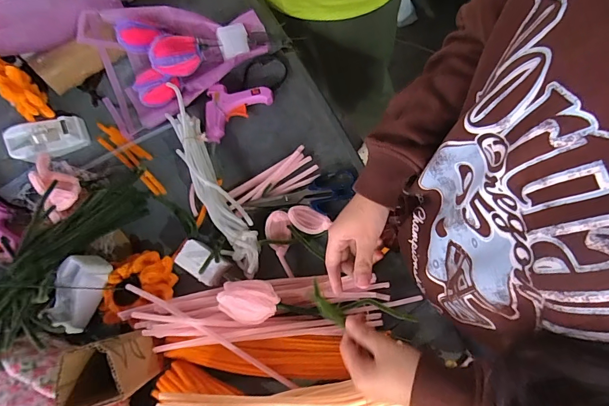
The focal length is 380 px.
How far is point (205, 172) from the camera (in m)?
0.551
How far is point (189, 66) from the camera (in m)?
0.569
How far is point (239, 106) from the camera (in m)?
0.611
